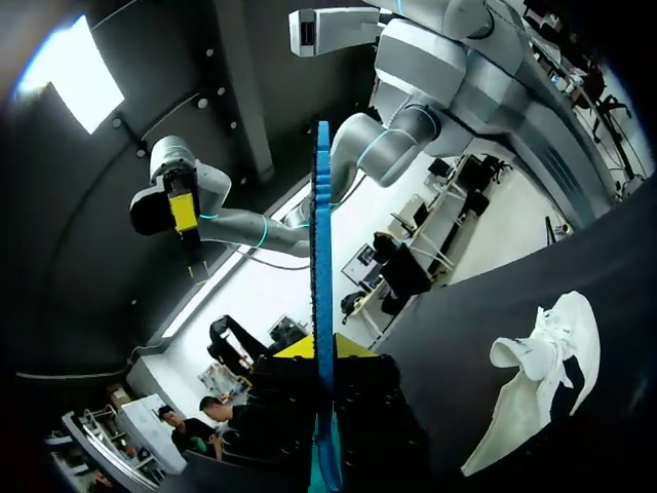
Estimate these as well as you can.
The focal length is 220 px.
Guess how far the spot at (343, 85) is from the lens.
The spot at (343, 85) has a depth from the camera of 3.07 meters.
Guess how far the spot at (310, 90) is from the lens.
The spot at (310, 90) has a depth from the camera of 2.67 meters.
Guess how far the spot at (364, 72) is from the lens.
The spot at (364, 72) has a depth from the camera of 3.08 meters.
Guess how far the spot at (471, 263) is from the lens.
The spot at (471, 263) has a depth from the camera of 2.28 meters.
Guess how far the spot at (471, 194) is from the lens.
The spot at (471, 194) has a depth from the camera of 3.01 meters.
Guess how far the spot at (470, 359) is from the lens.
The spot at (470, 359) has a depth from the camera of 0.34 meters.
